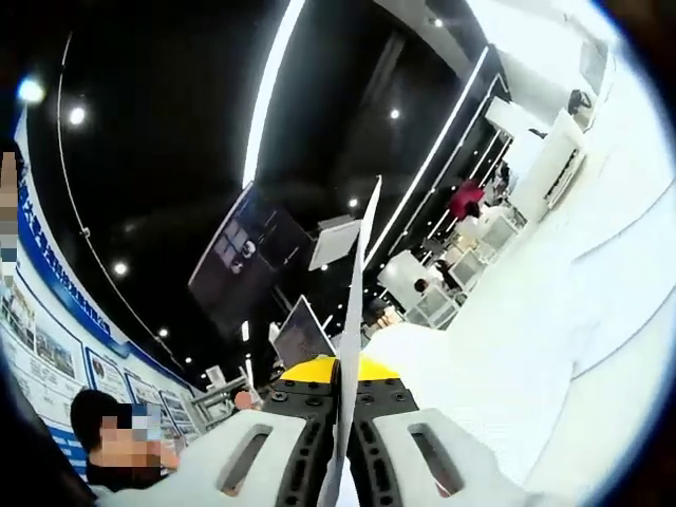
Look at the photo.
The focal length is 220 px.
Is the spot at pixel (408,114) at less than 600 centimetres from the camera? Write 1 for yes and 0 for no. 1
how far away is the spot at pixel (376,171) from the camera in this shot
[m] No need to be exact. about 3.34 metres
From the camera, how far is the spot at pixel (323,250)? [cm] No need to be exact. about 354 centimetres
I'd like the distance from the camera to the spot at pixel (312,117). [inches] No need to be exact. about 83 inches
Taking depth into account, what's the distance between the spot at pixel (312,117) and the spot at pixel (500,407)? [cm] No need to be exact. about 262 centimetres
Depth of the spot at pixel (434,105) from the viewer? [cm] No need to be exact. about 283 centimetres
